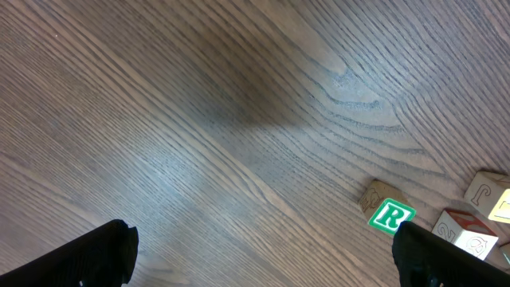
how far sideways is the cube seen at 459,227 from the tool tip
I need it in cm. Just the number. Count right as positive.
17.7
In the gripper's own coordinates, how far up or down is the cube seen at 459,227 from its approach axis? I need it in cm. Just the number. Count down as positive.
9.1
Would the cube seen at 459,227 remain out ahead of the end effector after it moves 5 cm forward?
Yes.
